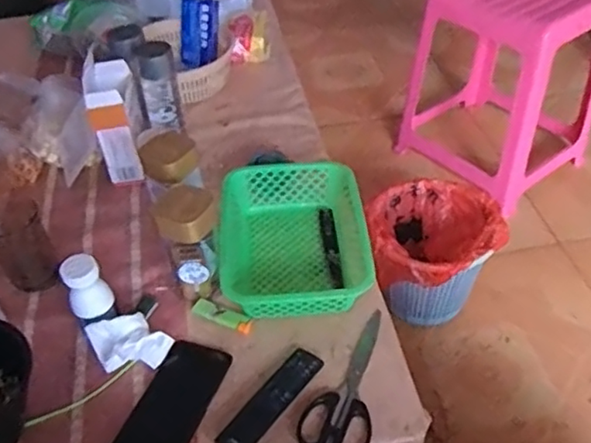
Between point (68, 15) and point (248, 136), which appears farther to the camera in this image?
point (68, 15)

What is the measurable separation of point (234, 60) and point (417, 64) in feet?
1.845

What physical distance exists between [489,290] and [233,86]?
2.336 feet

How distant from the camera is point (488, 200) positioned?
117.5 centimetres

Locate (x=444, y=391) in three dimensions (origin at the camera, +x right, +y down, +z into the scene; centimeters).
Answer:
(28.3, 32.4, 114.3)

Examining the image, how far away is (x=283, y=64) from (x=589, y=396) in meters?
0.841

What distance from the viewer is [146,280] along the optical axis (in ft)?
2.592

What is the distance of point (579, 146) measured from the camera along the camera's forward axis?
155.0cm

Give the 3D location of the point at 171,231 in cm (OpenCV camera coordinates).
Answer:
(-13.8, 1.1, 67.6)

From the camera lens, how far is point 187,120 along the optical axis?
103.6 cm

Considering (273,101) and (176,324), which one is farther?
(273,101)

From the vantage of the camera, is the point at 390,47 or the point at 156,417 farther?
the point at 390,47

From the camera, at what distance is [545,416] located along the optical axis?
1.090m

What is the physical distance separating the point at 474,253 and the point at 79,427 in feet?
2.402

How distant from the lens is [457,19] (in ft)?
4.421

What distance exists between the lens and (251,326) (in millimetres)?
732

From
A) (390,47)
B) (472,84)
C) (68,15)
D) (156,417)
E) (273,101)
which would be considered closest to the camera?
(156,417)

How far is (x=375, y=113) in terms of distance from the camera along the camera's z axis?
6.050 feet

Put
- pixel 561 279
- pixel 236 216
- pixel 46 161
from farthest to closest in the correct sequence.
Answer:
pixel 561 279 > pixel 46 161 > pixel 236 216

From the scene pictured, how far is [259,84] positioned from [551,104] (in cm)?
102.9

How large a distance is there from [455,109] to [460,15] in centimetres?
47.3

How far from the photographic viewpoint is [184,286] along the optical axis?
761mm

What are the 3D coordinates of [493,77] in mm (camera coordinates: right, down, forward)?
(551, -401, 1721)
